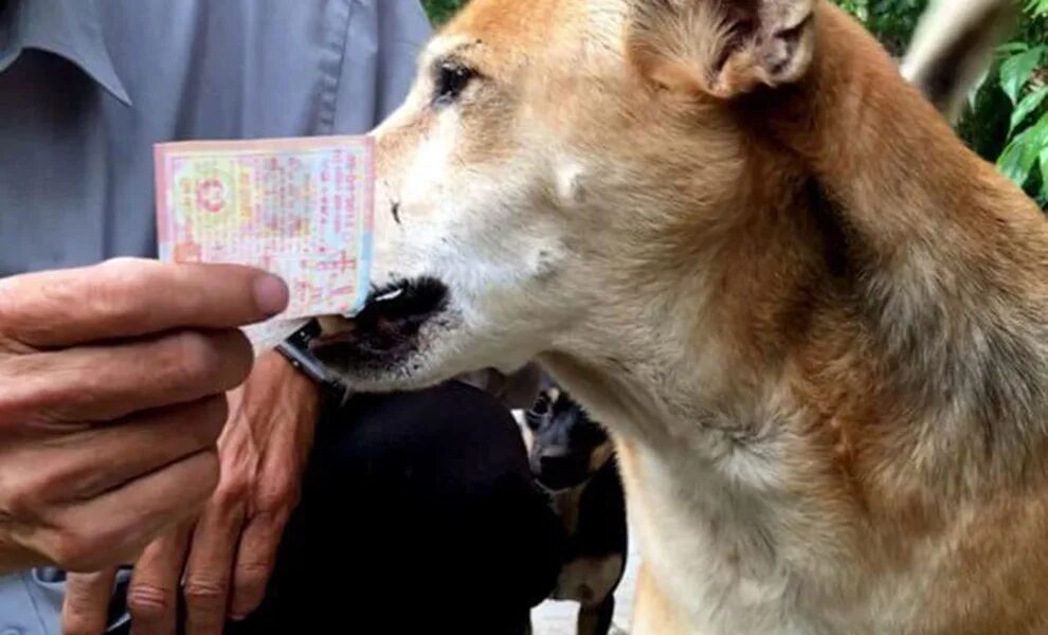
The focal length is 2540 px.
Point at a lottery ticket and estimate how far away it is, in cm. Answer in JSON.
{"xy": [273, 217], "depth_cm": 77.8}
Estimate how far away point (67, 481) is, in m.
0.79
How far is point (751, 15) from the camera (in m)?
0.91
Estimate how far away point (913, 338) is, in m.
0.91
